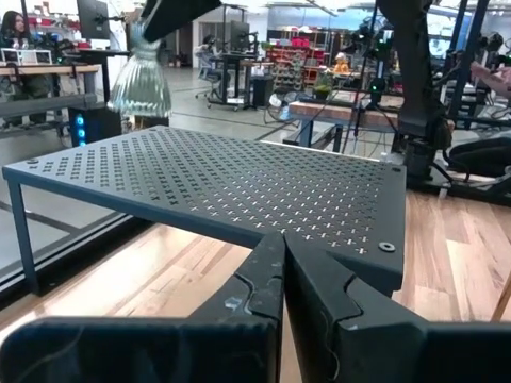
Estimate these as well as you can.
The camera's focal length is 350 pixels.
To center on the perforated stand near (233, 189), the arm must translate left.
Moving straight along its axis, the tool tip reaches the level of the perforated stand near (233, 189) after sixteen centimetres.
